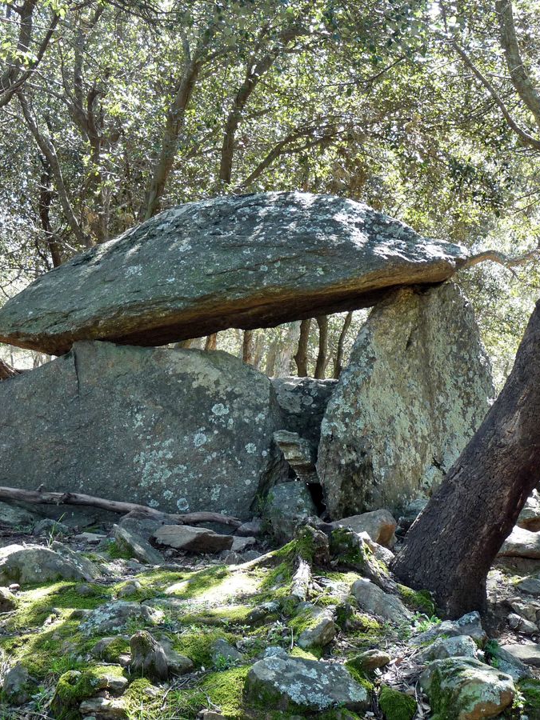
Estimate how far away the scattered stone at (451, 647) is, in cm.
343.9
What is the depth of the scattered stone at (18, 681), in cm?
331.2
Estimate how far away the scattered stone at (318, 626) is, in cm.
366.2
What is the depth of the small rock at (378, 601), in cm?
412.1
